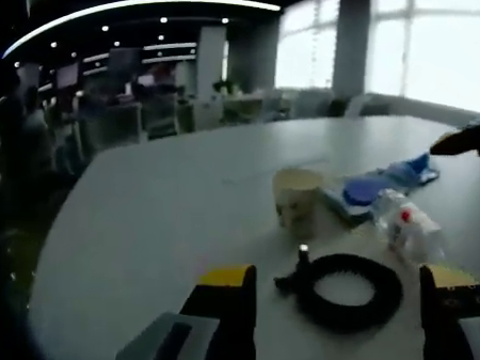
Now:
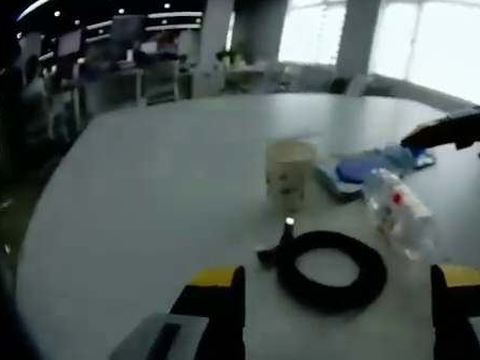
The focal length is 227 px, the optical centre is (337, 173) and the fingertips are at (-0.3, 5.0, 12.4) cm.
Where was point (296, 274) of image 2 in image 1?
[315, 297]
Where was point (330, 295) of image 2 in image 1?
[347, 314]
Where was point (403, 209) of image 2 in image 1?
[412, 226]
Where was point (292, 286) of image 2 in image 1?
[311, 311]
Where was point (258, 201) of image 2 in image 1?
[271, 231]
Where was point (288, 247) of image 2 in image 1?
[304, 272]
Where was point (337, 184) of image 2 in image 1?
[346, 207]
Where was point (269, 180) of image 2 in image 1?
[280, 210]
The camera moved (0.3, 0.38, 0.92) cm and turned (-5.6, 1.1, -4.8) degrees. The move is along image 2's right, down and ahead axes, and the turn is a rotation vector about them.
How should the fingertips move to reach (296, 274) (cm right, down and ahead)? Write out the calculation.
In image 1: (315, 297)
Lens distortion: too large to triangulate
Depth by eye: about 19.2 cm
Right of the camera: about -3.7 cm
Down from the camera: about 9.3 cm
From the fingertips = (right, down, depth) - fingertips = (-3.7, 9.3, 19.2) - (-0.3, 5.0, 12.4) = (-3.4, 4.3, 6.8) cm
Would closing now pinch that exact spot? no
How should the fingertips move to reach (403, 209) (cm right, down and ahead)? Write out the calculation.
In image 1: (412, 226)
Lens distortion: small
Corrected for the turn = (412, 226) rotated by (5.6, -1.1, 4.8) degrees = (402, 209)
Disparity in x = 402 - 403 = -1 px, too small to triangulate
Depth by eye: about 25.2 cm
Right of the camera: about 7.7 cm
Down from the camera: about 4.3 cm
From the fingertips = (right, down, depth) - fingertips = (7.7, 4.3, 25.2) - (-0.3, 5.0, 12.4) = (8.0, -0.7, 12.8) cm
Would closing now pinch that exact spot? no
